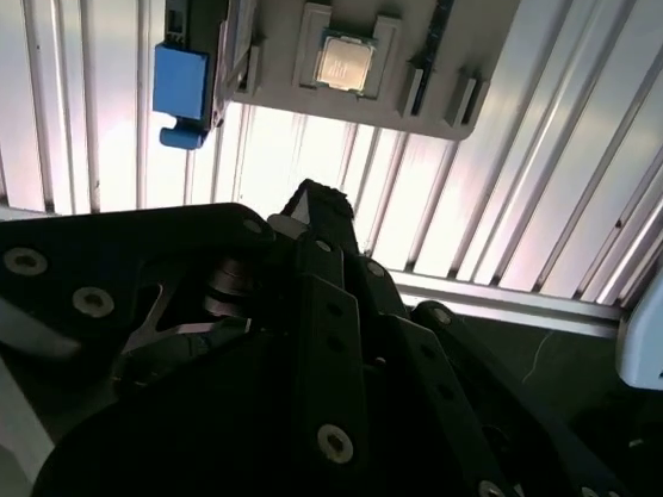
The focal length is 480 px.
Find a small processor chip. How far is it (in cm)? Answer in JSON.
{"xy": [345, 56], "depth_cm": 31.5}
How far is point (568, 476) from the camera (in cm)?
8.2
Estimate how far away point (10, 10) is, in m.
0.33
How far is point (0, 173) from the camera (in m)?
0.40
